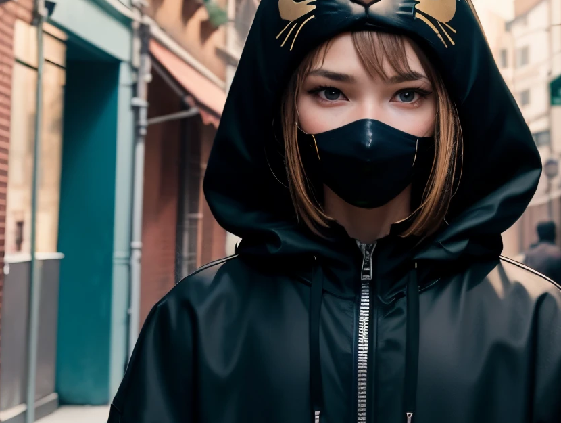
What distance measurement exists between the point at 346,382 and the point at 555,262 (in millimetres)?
7023

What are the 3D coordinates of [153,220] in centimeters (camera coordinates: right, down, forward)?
(-131, 9, 923)

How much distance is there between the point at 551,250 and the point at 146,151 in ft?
13.6

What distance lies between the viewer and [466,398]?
4.98 feet

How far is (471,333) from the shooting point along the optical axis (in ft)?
5.14

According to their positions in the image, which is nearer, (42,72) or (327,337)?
(327,337)

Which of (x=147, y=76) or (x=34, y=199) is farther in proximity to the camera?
(x=147, y=76)

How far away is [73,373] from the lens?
24.4ft

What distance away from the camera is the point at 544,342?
5.13 ft

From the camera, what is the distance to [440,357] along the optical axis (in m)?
1.54

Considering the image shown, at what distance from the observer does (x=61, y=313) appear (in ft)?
24.8

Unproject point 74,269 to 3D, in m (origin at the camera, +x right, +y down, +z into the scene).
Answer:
(-1.71, 0.48, 7.52)

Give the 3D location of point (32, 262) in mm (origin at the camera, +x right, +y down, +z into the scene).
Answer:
(-1653, 343, 6048)

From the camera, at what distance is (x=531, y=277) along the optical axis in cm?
165

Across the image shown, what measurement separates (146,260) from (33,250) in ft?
9.66

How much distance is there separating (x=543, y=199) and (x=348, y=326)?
2640cm

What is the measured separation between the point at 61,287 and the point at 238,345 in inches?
245

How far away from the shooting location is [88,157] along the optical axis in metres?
7.57

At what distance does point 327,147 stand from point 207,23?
337 inches

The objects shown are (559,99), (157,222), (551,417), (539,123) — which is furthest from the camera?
(539,123)

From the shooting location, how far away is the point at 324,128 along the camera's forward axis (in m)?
1.62

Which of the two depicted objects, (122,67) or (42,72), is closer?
(42,72)

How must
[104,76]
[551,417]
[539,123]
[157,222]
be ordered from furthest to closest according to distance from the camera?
[539,123] → [157,222] → [104,76] → [551,417]
